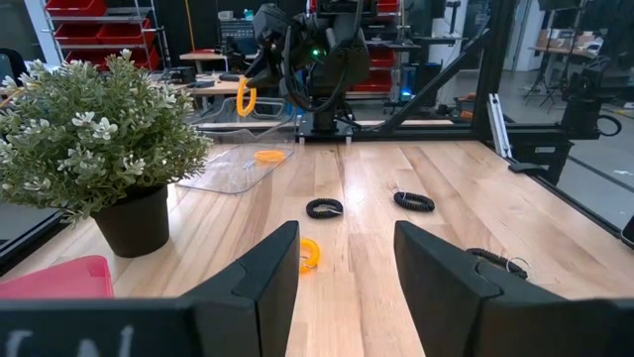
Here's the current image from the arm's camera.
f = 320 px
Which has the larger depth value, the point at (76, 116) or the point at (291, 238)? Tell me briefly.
I'd go with the point at (76, 116).

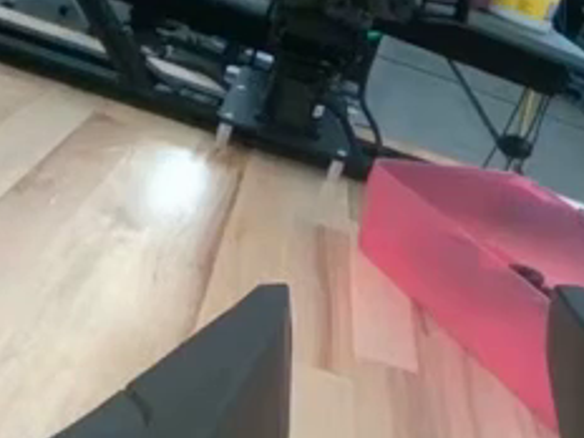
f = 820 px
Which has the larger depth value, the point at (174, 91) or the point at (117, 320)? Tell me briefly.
I'd go with the point at (174, 91).

